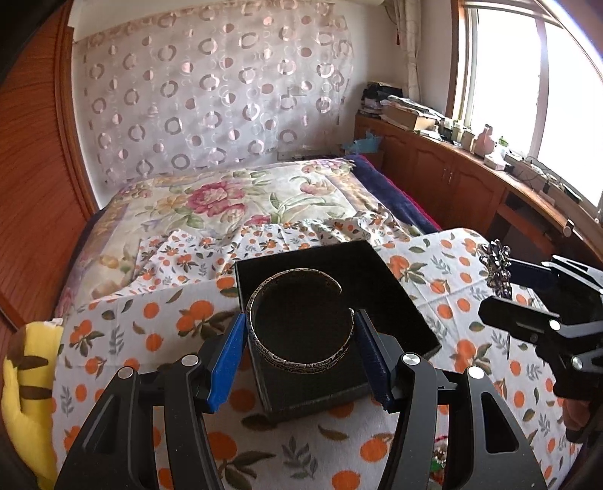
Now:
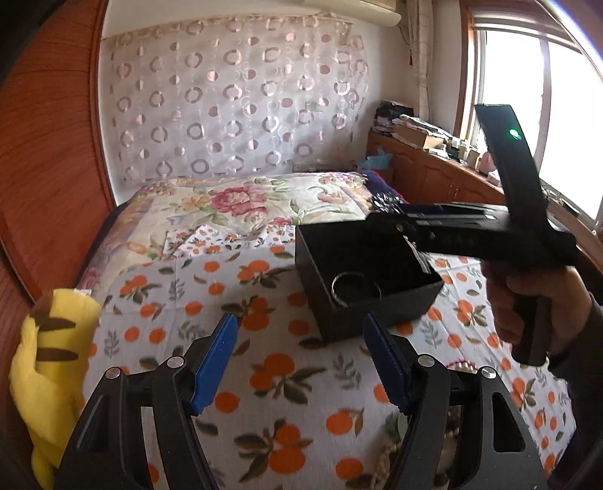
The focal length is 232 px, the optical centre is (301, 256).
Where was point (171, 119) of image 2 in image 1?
[148, 115]
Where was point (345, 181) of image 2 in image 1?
[330, 169]
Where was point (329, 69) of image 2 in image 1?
[310, 51]
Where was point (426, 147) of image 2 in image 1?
[417, 129]
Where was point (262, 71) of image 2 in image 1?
[240, 57]
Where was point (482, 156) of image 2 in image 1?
[477, 138]
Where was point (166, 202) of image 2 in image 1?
[141, 206]
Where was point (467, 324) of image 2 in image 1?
hidden
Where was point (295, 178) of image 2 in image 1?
[277, 168]
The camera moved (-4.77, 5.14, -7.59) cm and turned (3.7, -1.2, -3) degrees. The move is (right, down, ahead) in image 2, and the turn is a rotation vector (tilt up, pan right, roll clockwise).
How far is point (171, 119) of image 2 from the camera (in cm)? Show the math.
In image 1: (148, 115)
Lens distortion: too large to triangulate
Estimated depth ≈ 143.2 cm
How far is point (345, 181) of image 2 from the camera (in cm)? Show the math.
In image 1: (330, 169)
Lens distortion: small
With the camera's turn undone = (330, 169) rotated by (-3.7, 1.2, 3) degrees = (338, 187)
Parallax in x = 338 - 345 = -7 px, too small to triangulate
Estimated depth ≈ 130.2 cm
